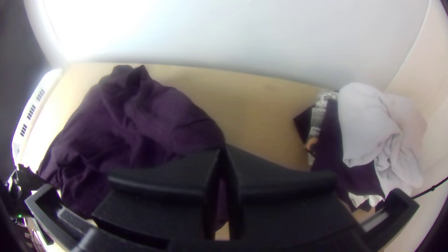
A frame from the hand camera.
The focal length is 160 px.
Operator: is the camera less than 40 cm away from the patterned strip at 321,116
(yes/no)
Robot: yes
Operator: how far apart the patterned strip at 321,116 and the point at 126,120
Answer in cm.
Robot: 40.2 cm
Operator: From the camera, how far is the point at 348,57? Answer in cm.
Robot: 40.9 cm
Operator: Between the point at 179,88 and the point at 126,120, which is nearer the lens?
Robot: the point at 126,120
